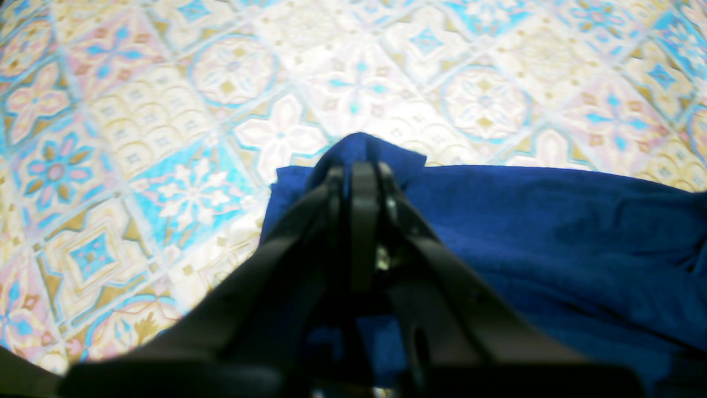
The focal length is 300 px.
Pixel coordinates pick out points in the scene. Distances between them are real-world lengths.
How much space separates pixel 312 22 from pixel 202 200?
215 millimetres

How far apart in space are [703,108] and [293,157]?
0.403 m

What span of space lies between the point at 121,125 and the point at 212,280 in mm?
178

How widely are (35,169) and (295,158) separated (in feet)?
0.789

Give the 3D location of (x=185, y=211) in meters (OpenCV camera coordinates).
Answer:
(-0.148, 0.008, 0.255)

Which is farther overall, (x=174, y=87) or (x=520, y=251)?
(x=174, y=87)

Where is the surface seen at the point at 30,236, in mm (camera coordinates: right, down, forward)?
(-282, 30, 251)

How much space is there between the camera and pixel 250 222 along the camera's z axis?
0.252 metres

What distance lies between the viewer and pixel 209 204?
0.257 meters

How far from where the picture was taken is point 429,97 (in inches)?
11.36

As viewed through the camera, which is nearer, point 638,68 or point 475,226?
point 475,226

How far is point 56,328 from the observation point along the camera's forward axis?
229 millimetres

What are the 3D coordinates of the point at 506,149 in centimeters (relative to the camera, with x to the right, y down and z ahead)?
(13.4, -4.8, 27.4)

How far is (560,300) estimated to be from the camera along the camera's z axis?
0.208 metres

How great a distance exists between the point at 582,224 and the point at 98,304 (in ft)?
1.291

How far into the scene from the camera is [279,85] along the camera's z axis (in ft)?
0.957

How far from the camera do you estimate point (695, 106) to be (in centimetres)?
28.8

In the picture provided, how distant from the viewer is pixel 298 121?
0.280 m

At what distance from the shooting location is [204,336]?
0.052m

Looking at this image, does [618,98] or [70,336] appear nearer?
[70,336]

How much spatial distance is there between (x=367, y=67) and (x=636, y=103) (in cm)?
26.7
